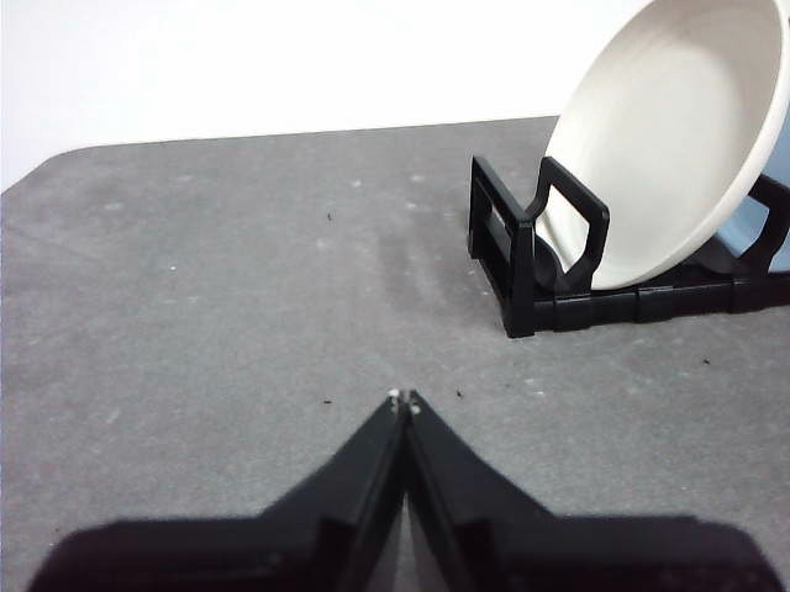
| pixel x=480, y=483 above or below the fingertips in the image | below |
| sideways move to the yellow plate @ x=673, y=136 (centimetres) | 17.0 right |
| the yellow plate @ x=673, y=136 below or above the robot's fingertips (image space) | above |
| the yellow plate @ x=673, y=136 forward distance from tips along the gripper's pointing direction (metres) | 0.254 |
